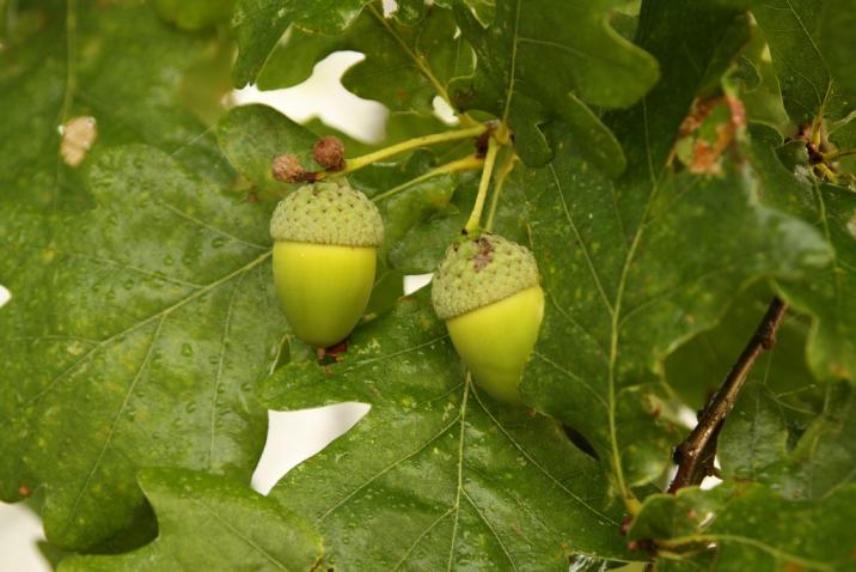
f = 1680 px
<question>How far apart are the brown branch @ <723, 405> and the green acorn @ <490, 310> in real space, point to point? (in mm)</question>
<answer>around 38 mm</answer>
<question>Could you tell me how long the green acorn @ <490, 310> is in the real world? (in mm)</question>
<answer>around 25 mm</answer>
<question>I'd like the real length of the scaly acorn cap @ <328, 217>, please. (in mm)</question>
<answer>around 17 mm</answer>
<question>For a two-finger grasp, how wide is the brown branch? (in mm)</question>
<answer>around 4 mm</answer>
